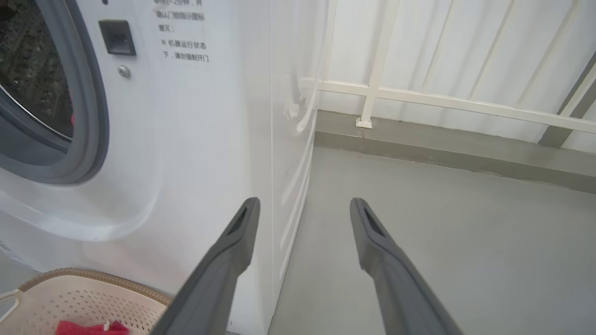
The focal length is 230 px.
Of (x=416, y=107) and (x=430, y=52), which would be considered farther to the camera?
(x=416, y=107)

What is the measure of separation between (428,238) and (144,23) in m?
0.77

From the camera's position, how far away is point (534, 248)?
2.160 ft

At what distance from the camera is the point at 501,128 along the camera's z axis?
43.41 inches

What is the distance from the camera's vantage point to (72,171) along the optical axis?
0.25 meters

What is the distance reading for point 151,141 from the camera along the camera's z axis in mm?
201

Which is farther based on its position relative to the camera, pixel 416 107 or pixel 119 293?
pixel 416 107

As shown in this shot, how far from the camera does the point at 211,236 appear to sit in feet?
0.79

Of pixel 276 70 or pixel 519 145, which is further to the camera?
pixel 519 145

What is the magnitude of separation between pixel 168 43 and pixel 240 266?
0.445 ft

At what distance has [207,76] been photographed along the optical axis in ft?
0.45

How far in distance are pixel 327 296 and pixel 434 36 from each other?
1.12 metres

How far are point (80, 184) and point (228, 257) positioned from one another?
0.31 metres

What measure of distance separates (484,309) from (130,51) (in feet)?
2.50

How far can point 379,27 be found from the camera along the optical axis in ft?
3.15

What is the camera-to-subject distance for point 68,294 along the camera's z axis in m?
0.38

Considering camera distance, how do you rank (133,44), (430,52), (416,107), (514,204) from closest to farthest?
(133,44), (514,204), (430,52), (416,107)

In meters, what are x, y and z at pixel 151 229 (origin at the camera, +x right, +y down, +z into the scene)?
(-0.165, 0.048, 0.253)

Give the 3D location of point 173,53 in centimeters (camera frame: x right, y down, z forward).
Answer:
(-7.5, -8.0, 13.3)

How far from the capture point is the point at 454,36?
3.018 feet

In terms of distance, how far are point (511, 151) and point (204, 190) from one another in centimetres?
134.5

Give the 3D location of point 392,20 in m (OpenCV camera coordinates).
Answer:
(0.366, -0.644, 0.851)

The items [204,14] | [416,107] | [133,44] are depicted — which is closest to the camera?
[204,14]
